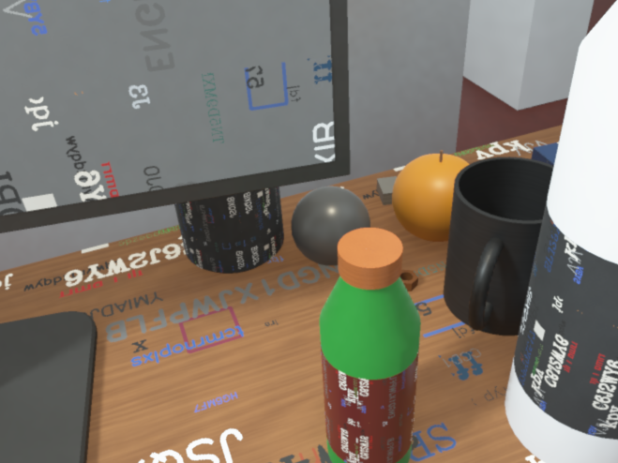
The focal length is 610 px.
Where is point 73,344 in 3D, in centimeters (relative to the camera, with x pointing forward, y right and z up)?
(44.6, -17.3, -8.3)

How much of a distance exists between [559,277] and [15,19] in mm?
277

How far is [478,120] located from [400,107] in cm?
187.6

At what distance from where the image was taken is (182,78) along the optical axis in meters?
0.296

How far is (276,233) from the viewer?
1.685 ft

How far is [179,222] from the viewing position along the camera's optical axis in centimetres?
50.4

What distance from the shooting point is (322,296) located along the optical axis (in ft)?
1.598

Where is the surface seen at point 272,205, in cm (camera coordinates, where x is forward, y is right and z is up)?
(49.5, -3.0, 2.1)

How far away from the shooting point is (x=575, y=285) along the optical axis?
0.954ft

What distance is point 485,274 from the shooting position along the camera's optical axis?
381 millimetres

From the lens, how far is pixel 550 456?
1.180 feet

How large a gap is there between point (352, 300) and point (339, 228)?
0.616ft

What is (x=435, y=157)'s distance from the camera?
51.0 centimetres

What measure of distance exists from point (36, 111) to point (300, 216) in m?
0.237

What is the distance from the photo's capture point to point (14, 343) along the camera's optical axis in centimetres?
45.0

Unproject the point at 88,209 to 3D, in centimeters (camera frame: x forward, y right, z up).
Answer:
(32.8, -11.9, 1.2)

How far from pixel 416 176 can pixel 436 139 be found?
0.458 metres
